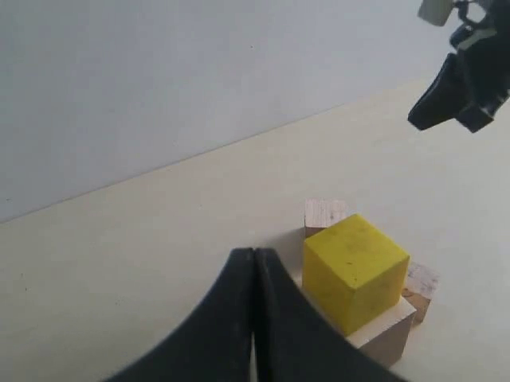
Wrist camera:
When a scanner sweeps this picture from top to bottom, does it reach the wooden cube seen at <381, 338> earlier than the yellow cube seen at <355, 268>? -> no
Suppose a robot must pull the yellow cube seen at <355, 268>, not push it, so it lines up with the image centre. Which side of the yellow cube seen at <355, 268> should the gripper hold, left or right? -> left
